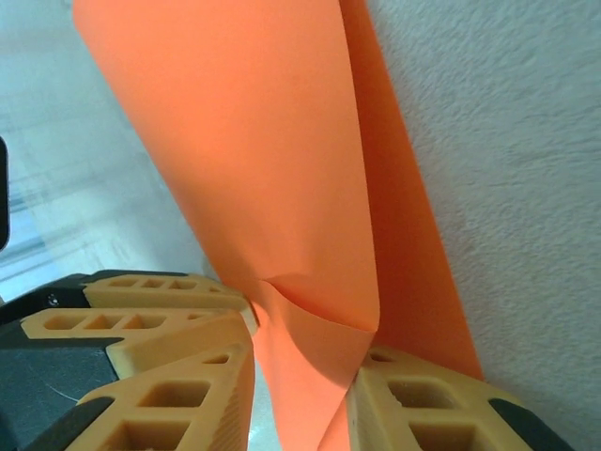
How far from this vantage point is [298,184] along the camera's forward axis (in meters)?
0.089

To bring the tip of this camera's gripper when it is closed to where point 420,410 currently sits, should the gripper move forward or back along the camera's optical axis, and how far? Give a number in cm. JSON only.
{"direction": "back", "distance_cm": 3.3}

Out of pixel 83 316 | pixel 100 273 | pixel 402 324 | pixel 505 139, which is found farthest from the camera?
pixel 100 273

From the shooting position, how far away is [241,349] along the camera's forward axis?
8.4cm

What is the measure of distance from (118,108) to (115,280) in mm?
70

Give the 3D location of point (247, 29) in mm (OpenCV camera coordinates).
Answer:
(-11, -43, 81)

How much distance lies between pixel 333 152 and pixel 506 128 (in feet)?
0.108

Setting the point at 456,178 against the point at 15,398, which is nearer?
the point at 456,178

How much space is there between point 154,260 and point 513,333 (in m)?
0.177

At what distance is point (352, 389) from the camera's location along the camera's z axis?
0.271ft

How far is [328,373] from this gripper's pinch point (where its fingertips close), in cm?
1.2

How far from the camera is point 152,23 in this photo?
105mm

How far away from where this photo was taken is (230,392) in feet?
0.219

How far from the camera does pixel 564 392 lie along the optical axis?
2.52 inches

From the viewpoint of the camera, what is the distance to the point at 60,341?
9.7 centimetres

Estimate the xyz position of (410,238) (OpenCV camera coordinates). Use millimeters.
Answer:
(22, 3, 73)

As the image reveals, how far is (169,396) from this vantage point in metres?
0.073

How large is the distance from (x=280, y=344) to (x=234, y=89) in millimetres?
82

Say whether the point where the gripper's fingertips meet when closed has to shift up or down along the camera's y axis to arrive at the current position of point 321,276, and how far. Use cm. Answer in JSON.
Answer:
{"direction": "up", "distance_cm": 2.0}

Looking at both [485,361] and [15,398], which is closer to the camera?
[485,361]

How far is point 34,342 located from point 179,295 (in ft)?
0.154

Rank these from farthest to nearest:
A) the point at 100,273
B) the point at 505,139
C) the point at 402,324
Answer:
the point at 100,273, the point at 402,324, the point at 505,139

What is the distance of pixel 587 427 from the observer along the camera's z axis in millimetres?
64

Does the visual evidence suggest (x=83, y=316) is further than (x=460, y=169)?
Yes

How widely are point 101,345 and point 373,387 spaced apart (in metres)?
0.070

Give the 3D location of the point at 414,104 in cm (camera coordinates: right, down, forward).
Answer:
(2.0, -2.0, 6.3)

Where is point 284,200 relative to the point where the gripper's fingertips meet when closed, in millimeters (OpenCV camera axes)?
(-4, -40, 2)
